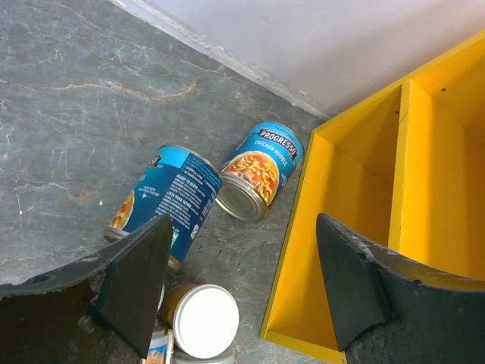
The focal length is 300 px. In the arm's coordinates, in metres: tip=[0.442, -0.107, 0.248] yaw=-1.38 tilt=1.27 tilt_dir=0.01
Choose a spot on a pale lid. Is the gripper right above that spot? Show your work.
Pale lid: pixel (206, 318)
Going straight down, the gripper lands at: (143, 257)
Gap right in the image ≈ 0.049 m
Gap up in the image ≈ -0.060 m
Image right, in the arm's axes = (cos(yaw), sin(yaw)) = (cos(-1.38), sin(-1.38)) = (0.190, -0.982)
Image up, in the arm's axes = (-sin(yaw), cos(yaw)) = (0.982, 0.190)
Move = gap right × image right + gap up × image up = 0.049 × (0.190, -0.982) + (-0.060) × (0.982, 0.190) = (-0.050, -0.060) m
Target = tip + move = (0.442, -0.107) + (-0.050, -0.060) = (0.392, -0.167) m
Length of the move = √((-0.050)² + (-0.060)²) = 0.078 m
Lined up (within 0.02 m)? 0.078 ≥ 0.02, so no
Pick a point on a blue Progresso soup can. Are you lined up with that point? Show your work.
Blue Progresso soup can: pixel (258, 168)
Going straight down, the gripper lands at: (143, 257)
Gap right in the image ≈ 0.104 m
Gap up in the image ≈ 0.100 m
Image right, in the arm's axes = (cos(yaw), sin(yaw)) = (cos(-1.38), sin(-1.38)) = (0.190, -0.982)
Image up, in the arm's axes = (-sin(yaw), cos(yaw)) = (0.982, 0.190)
Move = gap right × image right + gap up × image up = 0.104 × (0.190, -0.982) + 0.100 × (0.982, 0.190) = (0.118, -0.083) m
Target = tip + move = (0.442, -0.107) + (0.118, -0.083) = (0.560, -0.190) m
Length of the move = √(0.118² + (-0.083)²) = 0.144 m
Lined up (within 0.02 m)? 0.144 ≥ 0.02, so no
